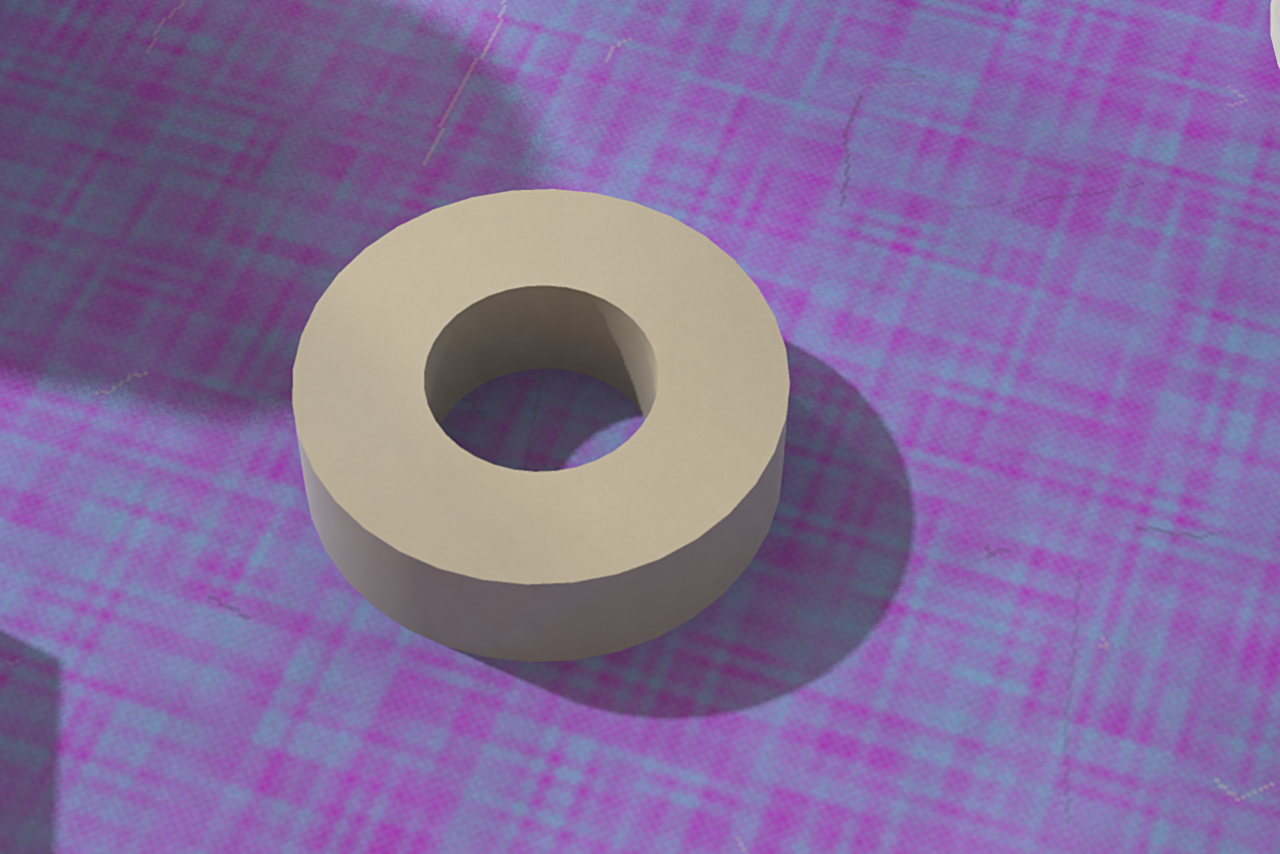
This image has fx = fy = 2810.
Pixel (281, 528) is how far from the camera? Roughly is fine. 39 centimetres.
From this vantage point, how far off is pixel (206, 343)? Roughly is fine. 41 centimetres.
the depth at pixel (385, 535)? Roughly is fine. 37 centimetres.
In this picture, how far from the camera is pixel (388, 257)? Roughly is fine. 39 centimetres.
